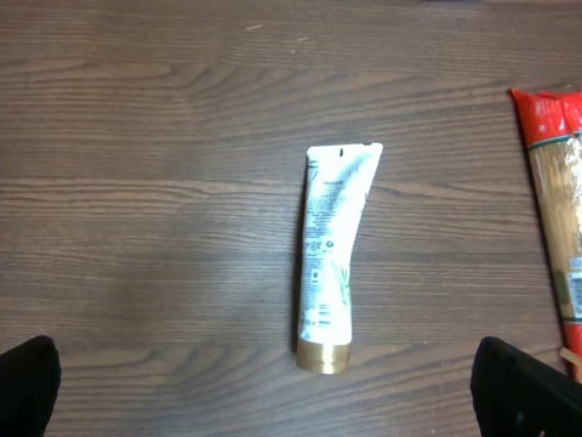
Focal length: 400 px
Comparing how far point column 467, row 62 and point column 361, row 369 are from the camera, the nearer is point column 361, row 369.
The actual distance between point column 73, row 163 and point column 438, row 185 is close to 0.374 metres.
The distance from point column 268, row 236 to point column 361, row 369 is 0.159 metres.
distance from point column 467, row 62 to point column 246, row 389 is roughly 0.420 metres
The camera is separated from point column 246, row 389 by 0.370 metres.
